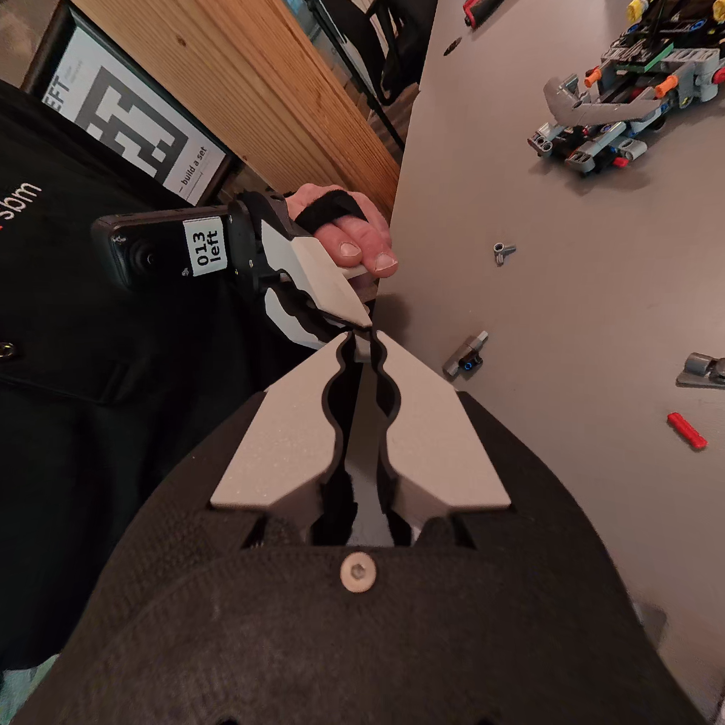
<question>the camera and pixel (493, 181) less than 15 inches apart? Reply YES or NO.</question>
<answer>YES</answer>
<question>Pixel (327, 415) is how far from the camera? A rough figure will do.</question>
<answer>9 centimeters</answer>
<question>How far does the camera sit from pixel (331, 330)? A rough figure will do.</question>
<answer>17 centimeters</answer>
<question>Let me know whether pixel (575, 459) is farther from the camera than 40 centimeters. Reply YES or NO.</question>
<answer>NO</answer>
